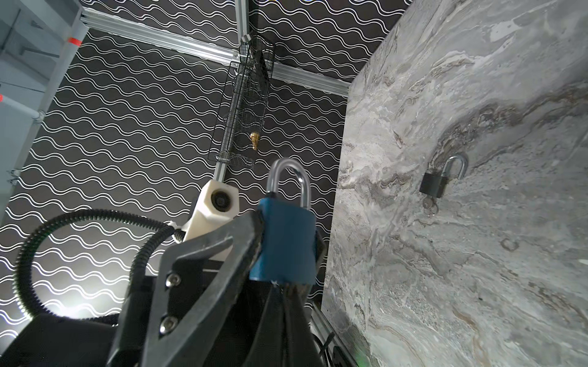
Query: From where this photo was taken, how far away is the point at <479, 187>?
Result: 0.237 m
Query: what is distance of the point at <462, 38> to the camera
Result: 0.299 m
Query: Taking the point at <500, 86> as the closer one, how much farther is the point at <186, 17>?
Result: 0.417 m
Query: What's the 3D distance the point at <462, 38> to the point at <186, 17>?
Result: 0.729 m
